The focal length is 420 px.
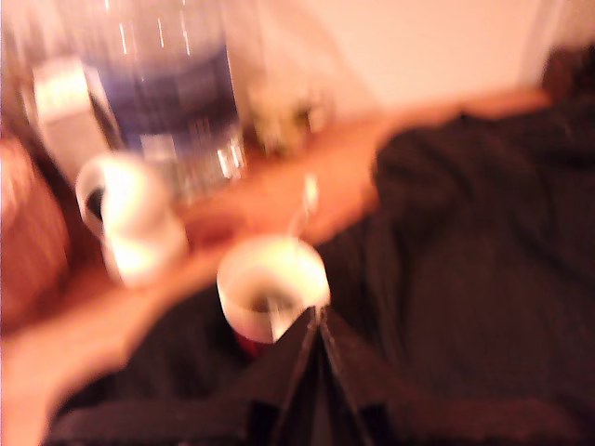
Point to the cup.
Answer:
[271, 293]

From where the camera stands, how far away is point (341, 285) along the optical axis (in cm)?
37.4

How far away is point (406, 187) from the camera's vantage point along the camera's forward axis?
460 mm
